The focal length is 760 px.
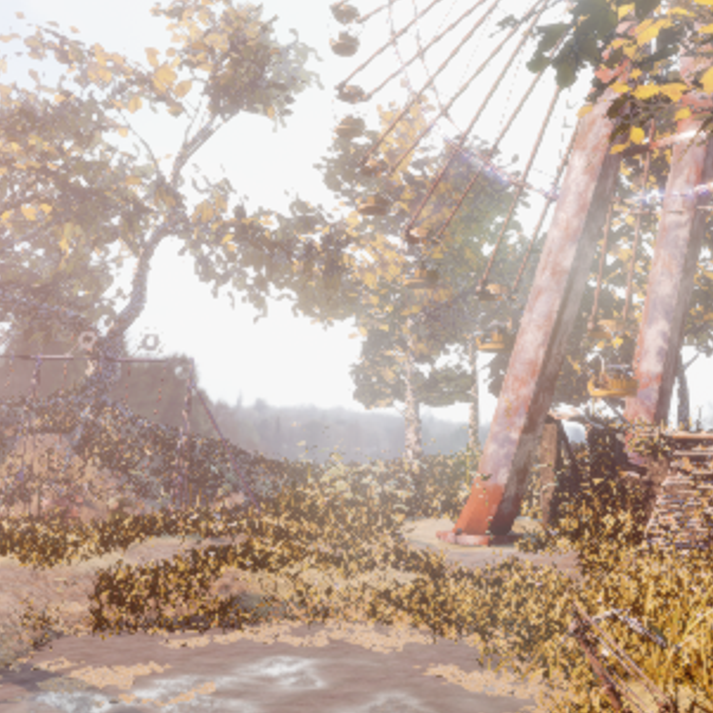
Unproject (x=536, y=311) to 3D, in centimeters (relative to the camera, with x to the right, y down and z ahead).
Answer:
(589, -163, 2456)

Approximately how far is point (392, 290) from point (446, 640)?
60220 mm

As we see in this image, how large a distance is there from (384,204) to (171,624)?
86.5ft

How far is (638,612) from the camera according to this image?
13710 mm

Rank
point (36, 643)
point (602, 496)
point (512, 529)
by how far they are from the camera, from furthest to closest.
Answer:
1. point (512, 529)
2. point (602, 496)
3. point (36, 643)

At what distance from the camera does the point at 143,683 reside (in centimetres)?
1160

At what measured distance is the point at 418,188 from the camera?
7242 cm

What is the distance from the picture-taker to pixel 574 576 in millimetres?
19545

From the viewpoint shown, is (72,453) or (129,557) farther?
(72,453)

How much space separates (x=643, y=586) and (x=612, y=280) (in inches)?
962

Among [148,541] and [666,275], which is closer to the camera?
[148,541]

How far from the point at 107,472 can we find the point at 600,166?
26.7 meters

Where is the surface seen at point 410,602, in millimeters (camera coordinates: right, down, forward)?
(1150, 4658, 16428)

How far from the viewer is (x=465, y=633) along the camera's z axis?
48.2 feet

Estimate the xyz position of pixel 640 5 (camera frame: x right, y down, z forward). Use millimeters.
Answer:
(3691, -4529, 8919)

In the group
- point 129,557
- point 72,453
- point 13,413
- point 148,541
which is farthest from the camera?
point 13,413

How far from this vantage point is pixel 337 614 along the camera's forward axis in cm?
1602

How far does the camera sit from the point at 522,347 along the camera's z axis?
24.8 metres

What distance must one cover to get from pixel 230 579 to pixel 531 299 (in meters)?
13.4

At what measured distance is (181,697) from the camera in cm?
1089

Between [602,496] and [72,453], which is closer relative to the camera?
[602,496]

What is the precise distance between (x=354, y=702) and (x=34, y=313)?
38085 mm

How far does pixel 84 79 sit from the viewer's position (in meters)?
46.8
